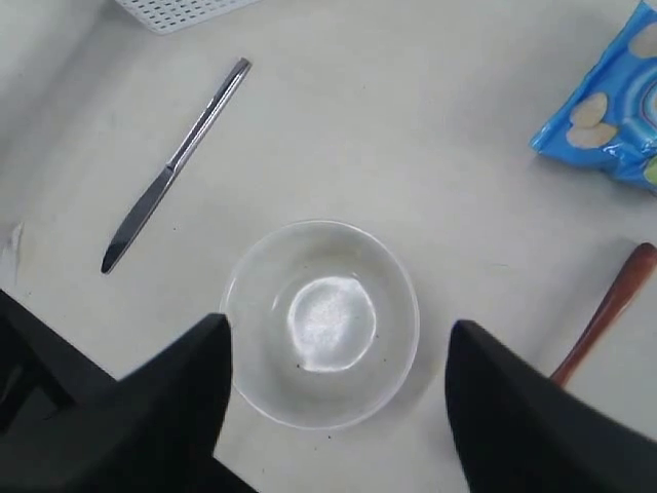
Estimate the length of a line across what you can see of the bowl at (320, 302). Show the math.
Physical span ≈ 12.5 cm
Edge pixels: (304, 222), (339, 426)
Span in the image = √((339 − 304)² + (426 − 222)²) = 207 px
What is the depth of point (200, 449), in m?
0.098
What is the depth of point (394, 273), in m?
0.314
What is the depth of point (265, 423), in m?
0.354
